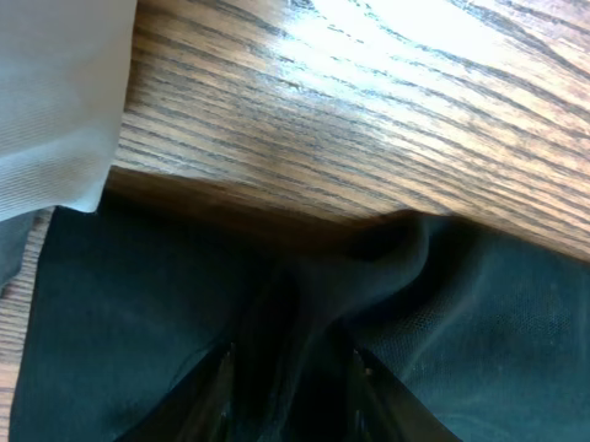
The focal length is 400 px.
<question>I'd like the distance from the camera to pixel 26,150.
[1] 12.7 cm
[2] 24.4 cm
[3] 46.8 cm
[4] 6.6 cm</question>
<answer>[4] 6.6 cm</answer>
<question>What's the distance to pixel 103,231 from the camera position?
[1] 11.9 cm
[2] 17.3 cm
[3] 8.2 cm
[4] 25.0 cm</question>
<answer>[1] 11.9 cm</answer>
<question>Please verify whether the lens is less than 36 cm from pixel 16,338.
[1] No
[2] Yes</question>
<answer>[2] Yes</answer>
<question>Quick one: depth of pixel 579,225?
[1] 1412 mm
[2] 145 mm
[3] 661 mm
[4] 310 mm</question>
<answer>[2] 145 mm</answer>
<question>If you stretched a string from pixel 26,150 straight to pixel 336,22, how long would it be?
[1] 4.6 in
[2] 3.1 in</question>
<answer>[2] 3.1 in</answer>
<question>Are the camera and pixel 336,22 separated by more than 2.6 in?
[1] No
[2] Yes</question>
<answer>[2] Yes</answer>
